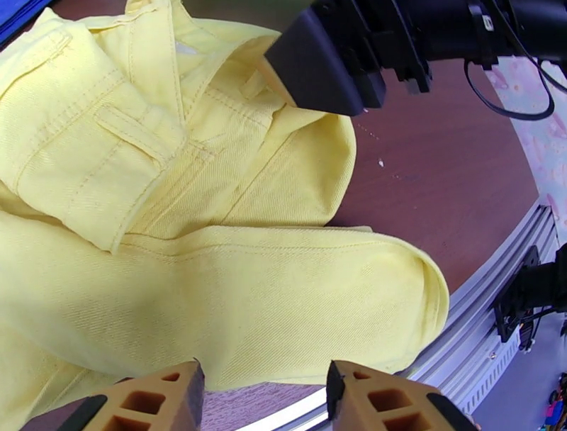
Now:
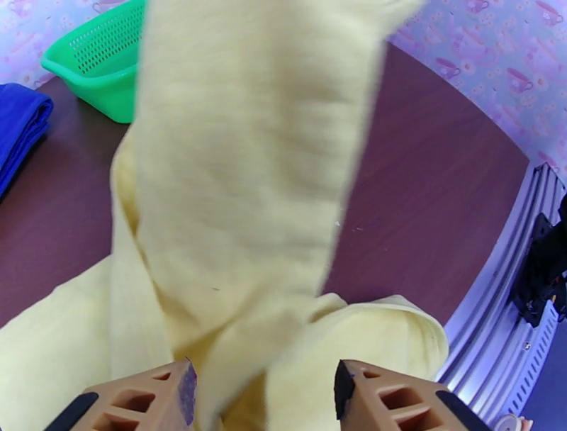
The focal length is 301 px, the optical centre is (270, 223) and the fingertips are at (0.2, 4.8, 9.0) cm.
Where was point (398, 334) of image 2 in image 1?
[415, 291]
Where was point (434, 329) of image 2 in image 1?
[439, 301]
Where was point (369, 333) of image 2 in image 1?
[392, 281]
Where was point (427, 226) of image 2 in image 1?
[452, 203]
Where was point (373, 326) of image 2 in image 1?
[398, 274]
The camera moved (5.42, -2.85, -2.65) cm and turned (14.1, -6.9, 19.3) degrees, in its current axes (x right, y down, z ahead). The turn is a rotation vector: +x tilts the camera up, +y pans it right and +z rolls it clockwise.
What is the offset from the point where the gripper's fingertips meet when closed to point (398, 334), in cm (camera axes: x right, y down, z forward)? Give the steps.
Match in image 1: (415, 291)
Lens distortion: small
With the camera's turn undone = (415, 291) rotated by (-14.1, 6.9, -19.3) degrees = (506, 313)
Parallax in x = 506 - 398 = 108 px
Pixels from centre = 506 - 270 = 236 px
Depth = (focal length * move right - pixels from centre * move ahead) / parallax = (301 * 5.42 - 236 * (-2.65)) / 108 = (1631.42 - (-625.4)) / 108 = 2256.82 / 108 = 20.9 cm
Right of the camera: about 10.2 cm
Down from the camera: about 8.8 cm
From the fingertips = (right, down, depth) - fingertips = (10.2, 8.8, 20.9) - (0.2, 4.8, 9.0) = (10.0, 4.0, 11.9) cm
Is that point where the fingertips would close? no
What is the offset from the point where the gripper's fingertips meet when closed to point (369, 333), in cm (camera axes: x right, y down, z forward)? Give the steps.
Match in image 1: (392, 281)
Lens distortion: small
With the camera's turn undone = (392, 281) rotated by (-14.1, 6.9, -19.3) degrees = (474, 310)
Parallax in x = 474 - 369 = 105 px
Pixels from centre = 474 - 270 = 204 px
Depth = (focal length * move right - pixels from centre * move ahead) / parallax = (301 * 5.42 - 204 * (-2.65)) / 105 = (1631.42 - (-540.6)) / 105 = 2172.02 / 105 = 20.7 cm
Right of the camera: about 7.6 cm
Down from the camera: about 8.3 cm
From the fingertips = (right, down, depth) - fingertips = (7.6, 8.3, 20.7) - (0.2, 4.8, 9.0) = (7.4, 3.5, 11.7) cm
Is that point where the fingertips would close? no
